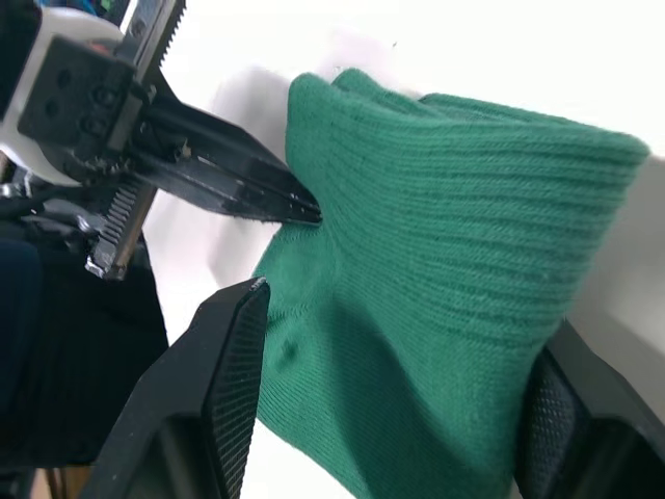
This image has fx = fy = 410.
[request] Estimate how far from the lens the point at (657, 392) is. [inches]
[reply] 2.8 inches
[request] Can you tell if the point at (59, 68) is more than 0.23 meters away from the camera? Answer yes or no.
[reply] no
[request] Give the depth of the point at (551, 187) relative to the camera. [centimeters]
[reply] 5.7 centimeters
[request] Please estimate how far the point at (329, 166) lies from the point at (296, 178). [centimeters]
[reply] 2.9 centimeters
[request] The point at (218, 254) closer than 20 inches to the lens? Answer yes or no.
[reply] yes
